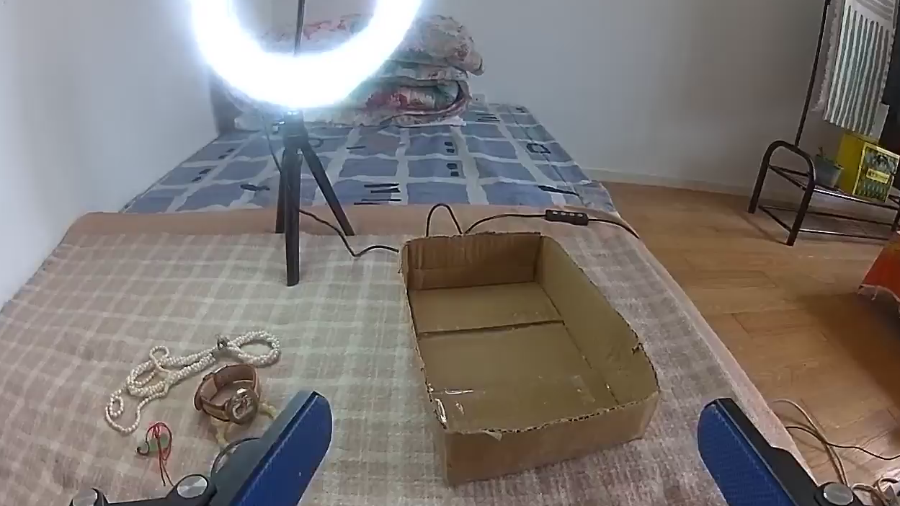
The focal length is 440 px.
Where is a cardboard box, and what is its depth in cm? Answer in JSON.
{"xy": [536, 373], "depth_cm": 39.2}
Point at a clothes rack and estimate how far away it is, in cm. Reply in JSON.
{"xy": [813, 188], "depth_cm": 146.6}
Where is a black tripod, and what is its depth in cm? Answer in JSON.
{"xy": [296, 142], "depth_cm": 47.1}
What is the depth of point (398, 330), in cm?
43.1
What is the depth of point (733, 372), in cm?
41.8
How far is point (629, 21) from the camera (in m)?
1.568
